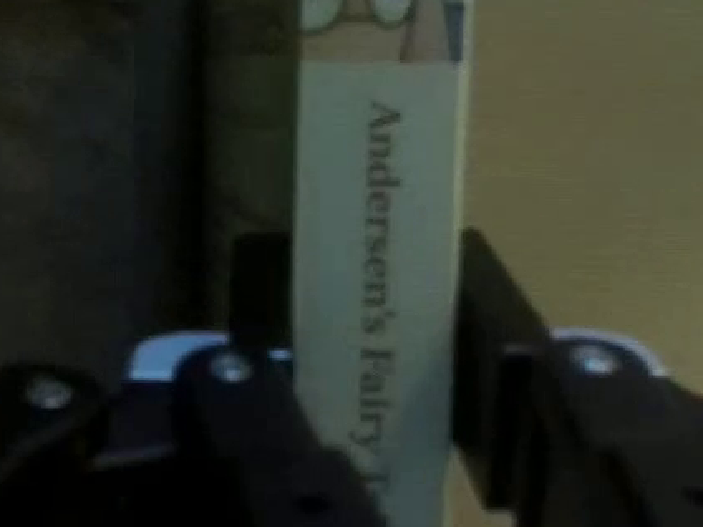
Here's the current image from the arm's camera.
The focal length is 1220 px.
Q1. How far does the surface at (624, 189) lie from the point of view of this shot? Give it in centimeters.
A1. 126.1cm

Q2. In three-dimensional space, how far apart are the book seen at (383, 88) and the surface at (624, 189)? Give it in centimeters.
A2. 115.1cm

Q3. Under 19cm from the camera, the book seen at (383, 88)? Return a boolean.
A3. true

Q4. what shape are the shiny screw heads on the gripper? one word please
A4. round

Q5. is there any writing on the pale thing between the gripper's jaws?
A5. yes, there is

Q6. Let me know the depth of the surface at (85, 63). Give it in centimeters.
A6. 18.7cm

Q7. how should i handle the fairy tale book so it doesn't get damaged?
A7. grip it gently by the sides

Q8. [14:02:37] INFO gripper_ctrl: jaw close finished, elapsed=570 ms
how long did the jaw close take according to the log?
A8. the jaw close took 570 ms.

